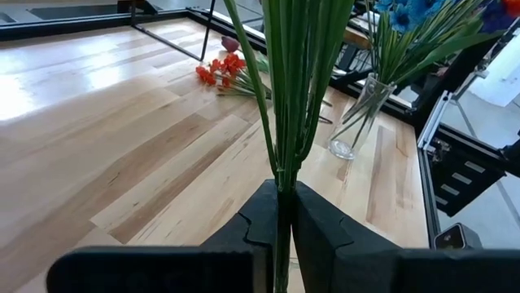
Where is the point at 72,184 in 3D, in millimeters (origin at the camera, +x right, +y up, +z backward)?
(-194, -40, -271)

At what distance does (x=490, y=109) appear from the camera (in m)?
4.465

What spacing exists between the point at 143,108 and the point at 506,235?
2661 mm

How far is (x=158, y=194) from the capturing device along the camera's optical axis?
0.967 ft

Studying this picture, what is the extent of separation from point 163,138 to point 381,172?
0.371 m

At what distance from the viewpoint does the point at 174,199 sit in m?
0.295

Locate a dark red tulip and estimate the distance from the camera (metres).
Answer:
(230, 44), 0.674 metres

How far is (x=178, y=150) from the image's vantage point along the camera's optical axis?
35.7cm

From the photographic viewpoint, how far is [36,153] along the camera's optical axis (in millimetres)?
287

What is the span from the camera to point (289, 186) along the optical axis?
0.319ft

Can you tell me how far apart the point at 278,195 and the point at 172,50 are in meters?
0.583

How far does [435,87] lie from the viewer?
614mm

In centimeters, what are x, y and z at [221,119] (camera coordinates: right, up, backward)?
(-6.4, 4.7, -44.6)

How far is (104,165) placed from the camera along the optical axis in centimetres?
30.2

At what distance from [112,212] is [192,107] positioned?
230 millimetres

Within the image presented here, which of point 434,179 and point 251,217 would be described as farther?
point 434,179

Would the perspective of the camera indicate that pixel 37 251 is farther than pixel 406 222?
No

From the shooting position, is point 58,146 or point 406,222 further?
point 406,222
